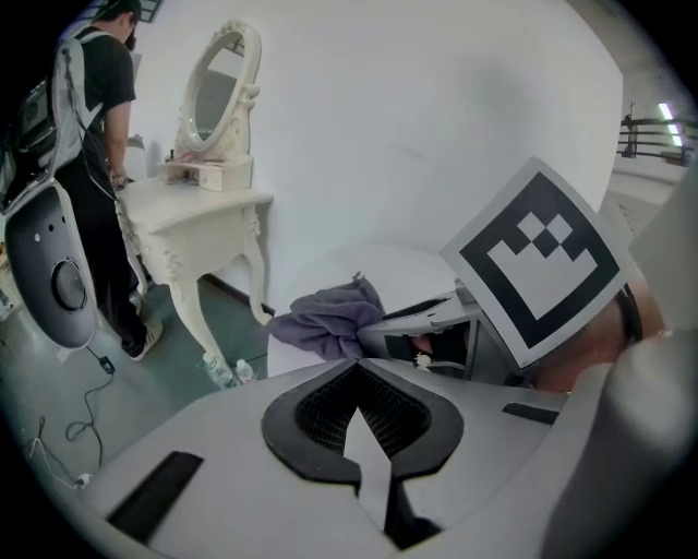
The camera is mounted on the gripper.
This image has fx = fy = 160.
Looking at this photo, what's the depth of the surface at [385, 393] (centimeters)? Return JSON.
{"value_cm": 7.5}
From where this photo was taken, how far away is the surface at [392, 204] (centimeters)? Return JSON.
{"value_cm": 49.3}
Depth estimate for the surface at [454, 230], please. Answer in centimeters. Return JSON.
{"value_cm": 47.7}
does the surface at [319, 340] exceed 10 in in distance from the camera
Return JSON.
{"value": false}
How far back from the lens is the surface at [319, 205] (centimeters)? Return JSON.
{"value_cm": 55.4}
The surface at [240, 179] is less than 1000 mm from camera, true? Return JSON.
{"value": true}
